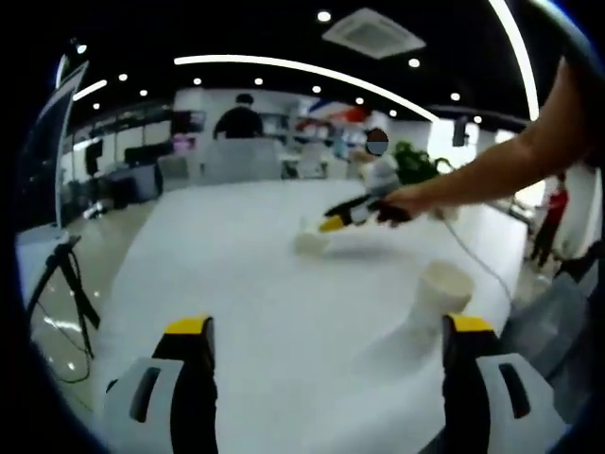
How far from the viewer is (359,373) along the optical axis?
192 millimetres

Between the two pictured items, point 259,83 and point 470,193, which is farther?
point 259,83

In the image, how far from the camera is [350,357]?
0.214 m

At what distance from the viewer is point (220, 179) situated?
38.89 inches

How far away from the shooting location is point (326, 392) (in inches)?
6.57

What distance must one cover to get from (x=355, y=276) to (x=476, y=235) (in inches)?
26.36

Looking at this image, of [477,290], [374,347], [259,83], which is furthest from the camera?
[259,83]

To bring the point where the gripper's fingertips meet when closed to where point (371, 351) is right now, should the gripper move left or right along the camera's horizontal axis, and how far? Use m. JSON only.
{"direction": "right", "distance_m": 0.065}

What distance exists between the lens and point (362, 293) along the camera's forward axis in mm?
329

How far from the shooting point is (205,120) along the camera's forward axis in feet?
7.584

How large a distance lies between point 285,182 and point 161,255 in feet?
2.840

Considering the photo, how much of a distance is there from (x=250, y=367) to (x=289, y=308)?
112 mm

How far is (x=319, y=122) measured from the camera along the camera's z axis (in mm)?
5177

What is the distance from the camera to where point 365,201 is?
0.392 m

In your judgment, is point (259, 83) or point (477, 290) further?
point (259, 83)

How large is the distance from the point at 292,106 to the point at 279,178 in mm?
4687

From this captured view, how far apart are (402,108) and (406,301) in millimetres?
7272

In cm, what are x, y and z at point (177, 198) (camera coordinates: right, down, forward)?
(-65.9, -15.5, 72.6)

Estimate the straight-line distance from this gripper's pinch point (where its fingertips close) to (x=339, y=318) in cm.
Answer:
17.0

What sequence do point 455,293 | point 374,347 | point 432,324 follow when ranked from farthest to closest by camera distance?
point 374,347
point 432,324
point 455,293

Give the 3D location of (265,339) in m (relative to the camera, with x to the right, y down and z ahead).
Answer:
(-0.074, 0.136, 0.225)

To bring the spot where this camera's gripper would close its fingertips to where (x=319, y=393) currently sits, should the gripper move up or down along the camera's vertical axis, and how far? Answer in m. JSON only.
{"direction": "down", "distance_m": 0.122}

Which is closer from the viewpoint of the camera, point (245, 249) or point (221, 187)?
point (245, 249)

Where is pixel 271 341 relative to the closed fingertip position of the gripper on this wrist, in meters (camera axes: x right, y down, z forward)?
(-0.063, 0.088, 0.099)

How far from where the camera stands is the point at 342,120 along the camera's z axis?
17.903 feet

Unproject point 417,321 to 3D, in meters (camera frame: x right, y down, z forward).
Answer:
(0.119, 0.112, 0.218)

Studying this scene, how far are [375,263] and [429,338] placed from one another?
22.5 centimetres
